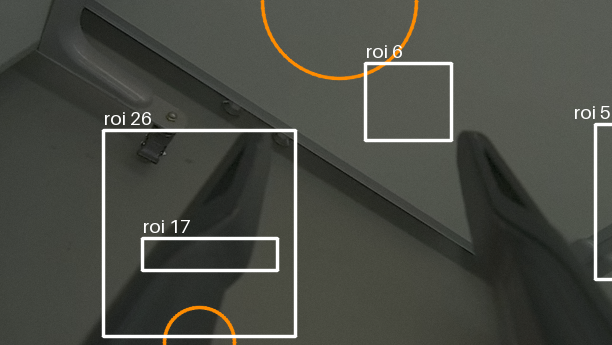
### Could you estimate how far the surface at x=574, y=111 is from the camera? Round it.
Approx. 64cm

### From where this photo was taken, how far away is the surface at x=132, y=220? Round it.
Approx. 60cm

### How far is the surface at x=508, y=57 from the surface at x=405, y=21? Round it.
Approx. 15cm

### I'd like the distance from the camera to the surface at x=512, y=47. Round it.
Approx. 59cm

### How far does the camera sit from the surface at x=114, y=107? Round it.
Approx. 67cm

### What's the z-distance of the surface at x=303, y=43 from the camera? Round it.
Approx. 64cm

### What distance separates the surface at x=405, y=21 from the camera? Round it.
Approx. 60cm

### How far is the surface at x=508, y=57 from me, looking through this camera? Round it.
Approx. 60cm

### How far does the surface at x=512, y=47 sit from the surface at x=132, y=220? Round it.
Approx. 53cm

